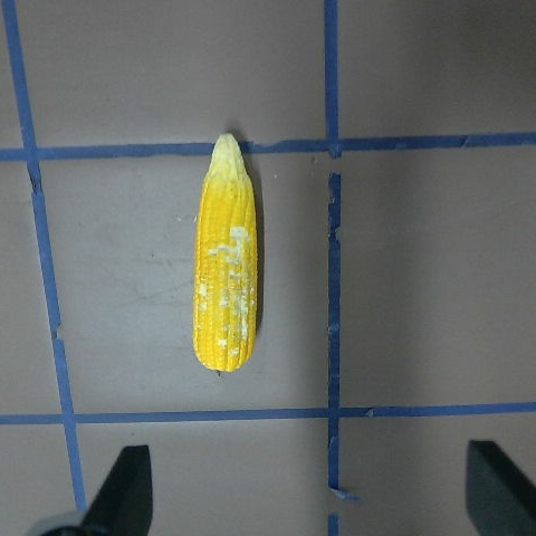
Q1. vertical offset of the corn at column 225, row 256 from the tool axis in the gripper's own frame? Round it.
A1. Go 4 centimeters up.

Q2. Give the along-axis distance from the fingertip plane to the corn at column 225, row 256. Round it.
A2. That'd be 23 centimeters.

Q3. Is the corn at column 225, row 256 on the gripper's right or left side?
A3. Hmm, left.

